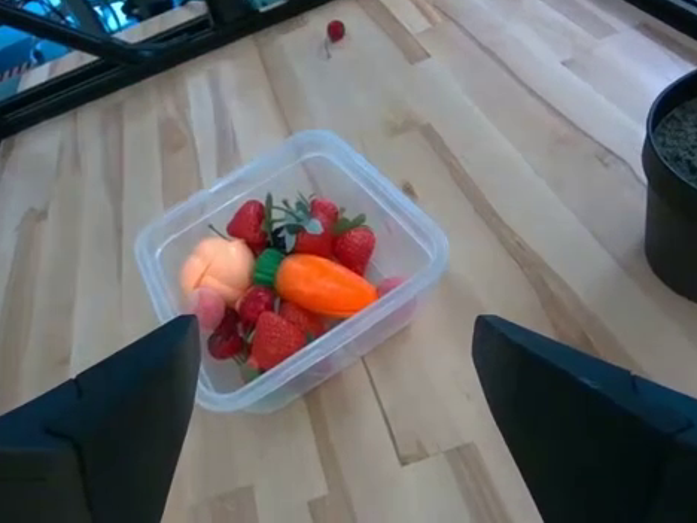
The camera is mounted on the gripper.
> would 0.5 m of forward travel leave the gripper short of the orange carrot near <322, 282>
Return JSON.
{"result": false}
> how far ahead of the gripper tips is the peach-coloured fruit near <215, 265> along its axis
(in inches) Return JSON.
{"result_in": 9}
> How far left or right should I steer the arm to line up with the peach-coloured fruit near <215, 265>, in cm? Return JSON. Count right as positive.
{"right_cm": -7}
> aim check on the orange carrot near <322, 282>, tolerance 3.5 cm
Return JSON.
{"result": false}
